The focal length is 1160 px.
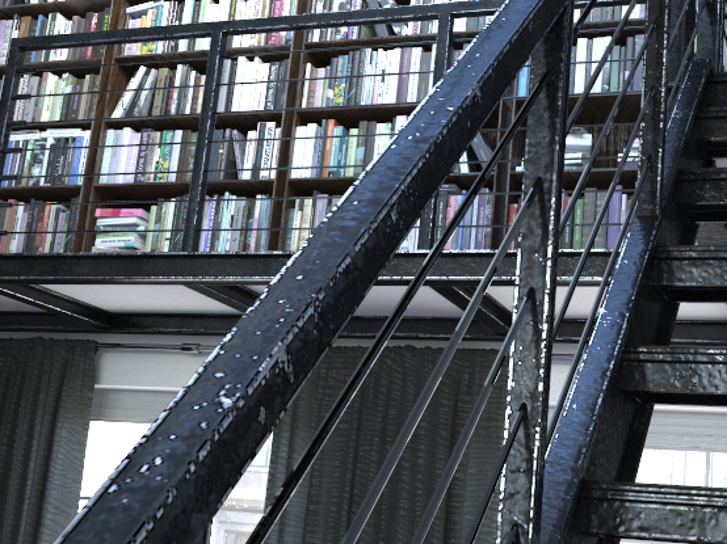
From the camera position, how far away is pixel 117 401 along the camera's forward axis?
16.7 feet

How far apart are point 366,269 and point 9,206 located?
3.81 m

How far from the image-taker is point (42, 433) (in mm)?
4899

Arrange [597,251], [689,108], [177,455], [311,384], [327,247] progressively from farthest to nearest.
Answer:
[311,384] → [597,251] → [689,108] → [327,247] → [177,455]

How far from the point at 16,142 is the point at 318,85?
4.66 feet

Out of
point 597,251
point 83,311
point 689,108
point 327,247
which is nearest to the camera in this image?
point 327,247

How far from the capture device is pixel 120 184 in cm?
487

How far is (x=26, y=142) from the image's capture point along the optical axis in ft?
16.8

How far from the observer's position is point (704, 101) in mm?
2086

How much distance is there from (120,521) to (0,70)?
5.21 meters

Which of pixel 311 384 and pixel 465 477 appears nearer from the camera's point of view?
pixel 465 477

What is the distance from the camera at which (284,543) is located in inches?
171

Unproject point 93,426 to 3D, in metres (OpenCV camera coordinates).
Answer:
(-1.17, 0.67, 5.14)

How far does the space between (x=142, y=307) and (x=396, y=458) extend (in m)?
4.18

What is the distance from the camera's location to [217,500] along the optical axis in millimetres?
501

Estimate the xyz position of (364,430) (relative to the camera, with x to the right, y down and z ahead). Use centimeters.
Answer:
(0, 60, 438)

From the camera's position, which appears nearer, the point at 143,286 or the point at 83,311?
the point at 143,286

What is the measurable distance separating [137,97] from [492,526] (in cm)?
233

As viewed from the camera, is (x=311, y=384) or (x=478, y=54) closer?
(x=478, y=54)

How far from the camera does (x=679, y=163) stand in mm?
1702

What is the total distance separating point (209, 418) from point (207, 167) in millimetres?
3508

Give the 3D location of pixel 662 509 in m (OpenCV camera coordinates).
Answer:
(0.30, 0.24, 1.14)

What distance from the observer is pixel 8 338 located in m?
5.14
